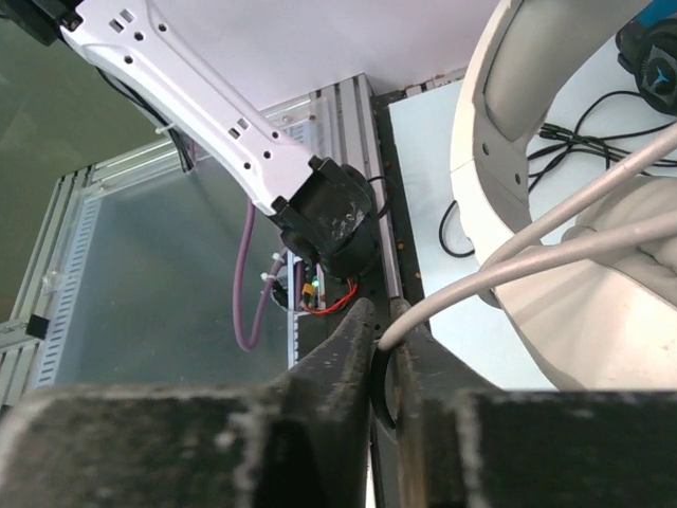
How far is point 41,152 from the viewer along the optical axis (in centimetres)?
107.9

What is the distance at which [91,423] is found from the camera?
0.115 ft

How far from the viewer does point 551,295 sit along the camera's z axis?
85 mm

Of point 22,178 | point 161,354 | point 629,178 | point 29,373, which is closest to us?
point 629,178

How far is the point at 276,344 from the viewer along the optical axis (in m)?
0.51

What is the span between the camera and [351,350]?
0.10 m

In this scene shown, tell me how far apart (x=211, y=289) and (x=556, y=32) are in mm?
518

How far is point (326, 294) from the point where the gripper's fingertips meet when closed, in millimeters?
359

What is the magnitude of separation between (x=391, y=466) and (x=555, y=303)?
36.2 centimetres

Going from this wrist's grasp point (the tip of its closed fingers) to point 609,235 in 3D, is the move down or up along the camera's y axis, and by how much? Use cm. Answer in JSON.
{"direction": "up", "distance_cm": 2.1}

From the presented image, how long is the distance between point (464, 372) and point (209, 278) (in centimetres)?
54.5

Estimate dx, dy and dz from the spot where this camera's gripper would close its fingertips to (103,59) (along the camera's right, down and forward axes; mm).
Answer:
(-185, -160, 200)

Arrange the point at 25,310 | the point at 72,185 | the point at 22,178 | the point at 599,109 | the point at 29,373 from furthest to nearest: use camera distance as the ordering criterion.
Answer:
1. the point at 22,178
2. the point at 72,185
3. the point at 25,310
4. the point at 29,373
5. the point at 599,109

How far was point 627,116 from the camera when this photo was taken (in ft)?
1.52

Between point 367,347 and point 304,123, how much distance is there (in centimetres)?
60.4

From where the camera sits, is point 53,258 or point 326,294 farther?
point 53,258

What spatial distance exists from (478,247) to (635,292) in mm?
53

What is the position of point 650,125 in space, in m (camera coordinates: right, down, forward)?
(0.330, -0.136, 0.449)

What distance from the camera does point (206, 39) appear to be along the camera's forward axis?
630 millimetres

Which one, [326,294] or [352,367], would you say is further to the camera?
[326,294]

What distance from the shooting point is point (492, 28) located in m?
0.14

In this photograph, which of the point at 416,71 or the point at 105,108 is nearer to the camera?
the point at 416,71

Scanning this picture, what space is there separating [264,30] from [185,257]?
324 mm

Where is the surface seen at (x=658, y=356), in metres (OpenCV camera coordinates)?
(0.050, 0.016, 0.065)

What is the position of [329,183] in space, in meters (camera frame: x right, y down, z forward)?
(-0.007, -0.061, 0.398)

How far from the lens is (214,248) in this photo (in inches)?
24.46

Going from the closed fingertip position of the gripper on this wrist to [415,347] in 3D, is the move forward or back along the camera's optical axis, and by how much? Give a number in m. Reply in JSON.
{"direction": "back", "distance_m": 0.049}
